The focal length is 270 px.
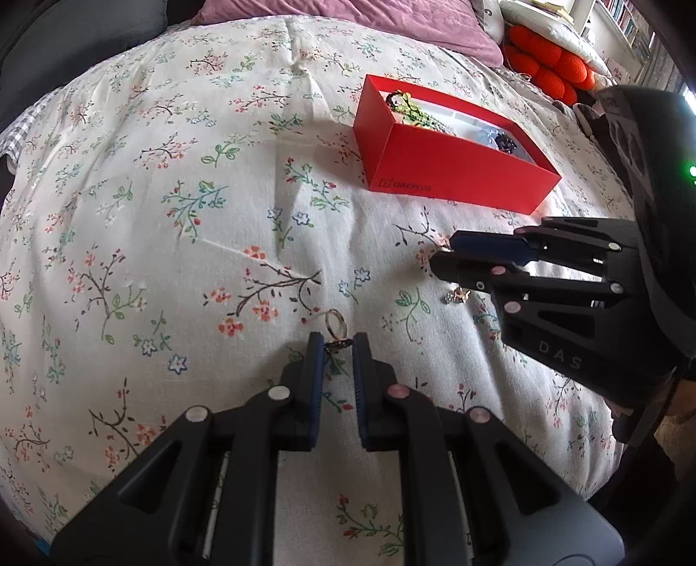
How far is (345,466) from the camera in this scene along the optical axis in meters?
0.10

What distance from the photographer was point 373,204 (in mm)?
171

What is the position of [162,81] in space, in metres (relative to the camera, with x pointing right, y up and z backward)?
(-0.229, 0.253, -0.224)

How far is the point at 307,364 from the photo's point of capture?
93 millimetres

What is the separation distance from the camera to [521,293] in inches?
3.84

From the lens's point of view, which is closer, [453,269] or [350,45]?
[453,269]

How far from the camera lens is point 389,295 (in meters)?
0.14

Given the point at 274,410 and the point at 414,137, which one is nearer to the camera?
the point at 274,410

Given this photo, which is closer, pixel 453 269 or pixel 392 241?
pixel 453 269

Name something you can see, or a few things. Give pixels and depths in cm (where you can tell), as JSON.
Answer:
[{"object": "ring", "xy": [336, 331]}, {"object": "bed", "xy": [173, 196], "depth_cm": 14.6}]

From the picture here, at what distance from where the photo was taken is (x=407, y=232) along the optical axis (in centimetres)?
16.6

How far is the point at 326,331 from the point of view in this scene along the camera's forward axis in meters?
0.13

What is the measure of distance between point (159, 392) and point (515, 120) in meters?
0.55

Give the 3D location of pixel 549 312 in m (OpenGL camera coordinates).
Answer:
(0.084, -0.015, -0.080)

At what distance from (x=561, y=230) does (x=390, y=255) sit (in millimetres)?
108

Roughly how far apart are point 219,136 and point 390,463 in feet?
0.79

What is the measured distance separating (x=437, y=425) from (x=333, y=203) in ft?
0.45

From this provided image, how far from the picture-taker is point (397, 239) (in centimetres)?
16.2
